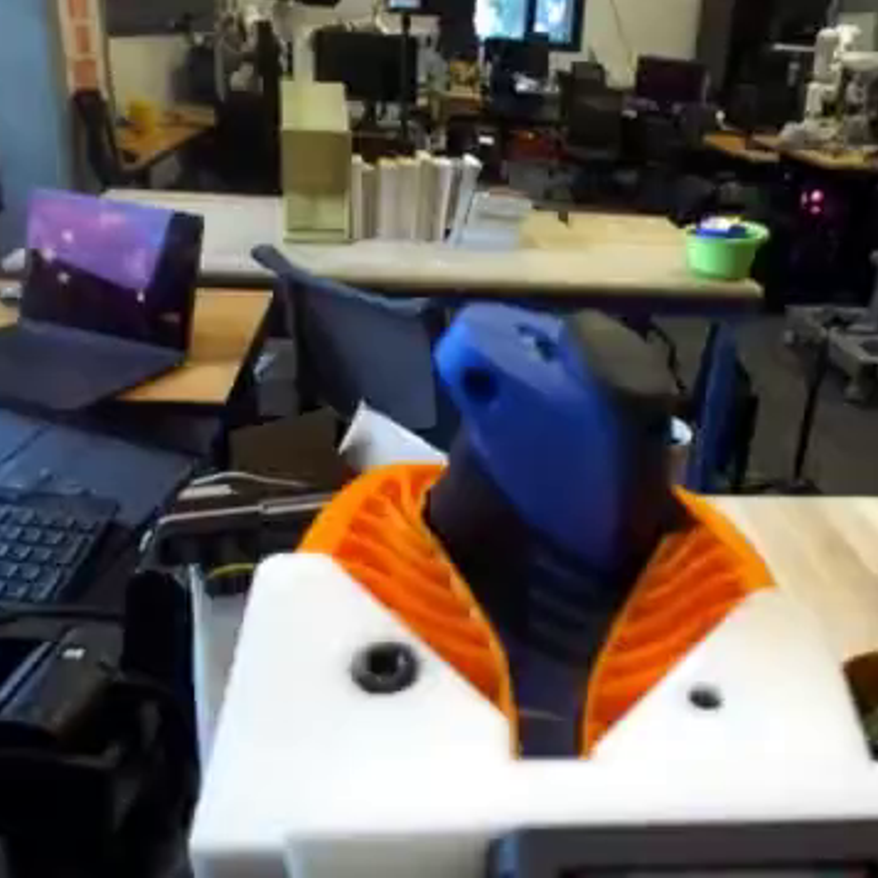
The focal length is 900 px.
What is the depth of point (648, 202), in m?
5.085
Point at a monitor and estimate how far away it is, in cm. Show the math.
Location: (672, 79)
Edge pixels: (635, 81), (707, 81)
Apparent size = 707 − 635 = 72 px
Real size ≈ 44.5 cm
Distance = focal length × real size / apparent size = 900 × 44.5 / 72 = 556.2 cm
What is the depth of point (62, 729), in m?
0.353
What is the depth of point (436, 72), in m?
5.572
